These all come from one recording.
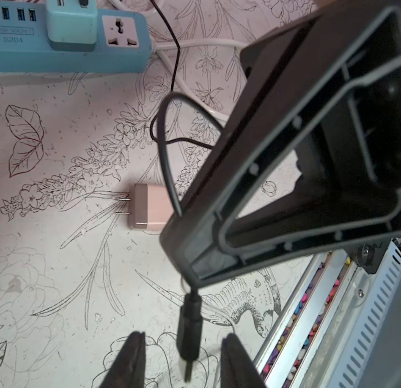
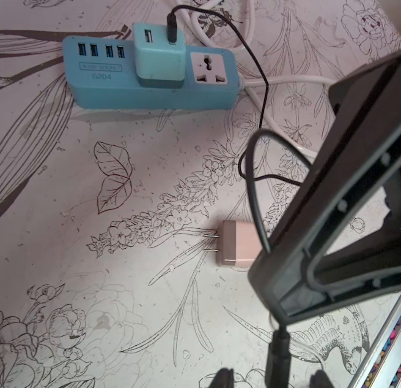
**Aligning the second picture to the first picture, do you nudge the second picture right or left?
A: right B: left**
B

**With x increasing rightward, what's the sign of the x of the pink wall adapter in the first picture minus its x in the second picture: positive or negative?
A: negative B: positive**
A

